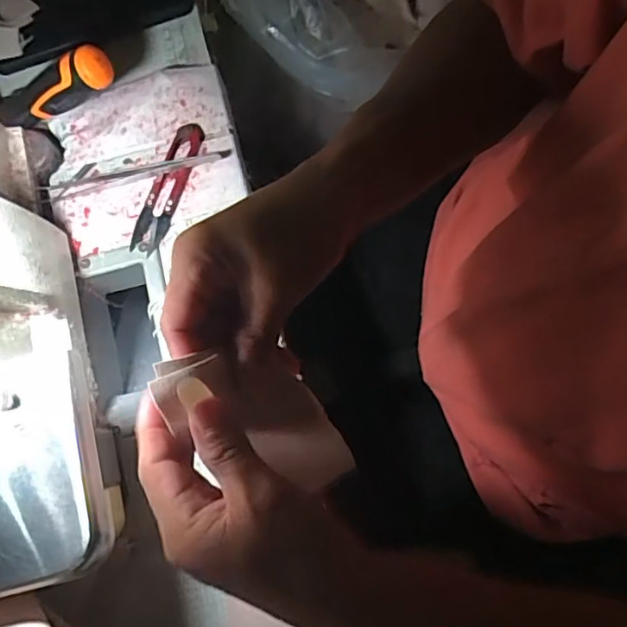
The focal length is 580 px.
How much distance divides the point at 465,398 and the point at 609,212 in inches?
8.26

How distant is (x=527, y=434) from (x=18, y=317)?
34.1cm

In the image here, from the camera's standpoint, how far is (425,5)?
18.33 inches

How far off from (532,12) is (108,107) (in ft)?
1.001

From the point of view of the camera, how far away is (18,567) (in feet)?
0.936

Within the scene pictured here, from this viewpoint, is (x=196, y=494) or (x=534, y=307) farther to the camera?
(x=534, y=307)

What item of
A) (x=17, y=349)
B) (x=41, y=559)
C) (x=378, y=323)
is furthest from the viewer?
(x=378, y=323)

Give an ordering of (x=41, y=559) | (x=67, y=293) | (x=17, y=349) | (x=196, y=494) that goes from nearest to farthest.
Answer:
(x=196, y=494) → (x=41, y=559) → (x=17, y=349) → (x=67, y=293)

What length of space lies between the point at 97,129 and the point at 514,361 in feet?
1.141

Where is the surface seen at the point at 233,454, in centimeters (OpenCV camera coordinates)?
(-3.3, 5.8, 23.6)

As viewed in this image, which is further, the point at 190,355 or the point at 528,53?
the point at 528,53

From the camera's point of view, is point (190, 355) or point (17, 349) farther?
point (17, 349)

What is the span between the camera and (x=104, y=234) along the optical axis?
0.429 metres

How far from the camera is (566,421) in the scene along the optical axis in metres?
0.349

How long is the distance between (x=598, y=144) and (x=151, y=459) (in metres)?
0.249

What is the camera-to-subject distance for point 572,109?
293 millimetres

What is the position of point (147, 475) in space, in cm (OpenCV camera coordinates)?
(-7.0, 6.8, 24.2)

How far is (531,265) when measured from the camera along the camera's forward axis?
1.109ft

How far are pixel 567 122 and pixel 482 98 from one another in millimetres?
54

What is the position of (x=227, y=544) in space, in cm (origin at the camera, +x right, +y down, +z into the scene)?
(-3.3, 8.9, 22.2)

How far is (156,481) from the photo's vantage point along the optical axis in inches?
9.43

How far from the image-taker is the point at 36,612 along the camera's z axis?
0.301 meters

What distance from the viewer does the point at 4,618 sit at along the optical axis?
0.300 meters
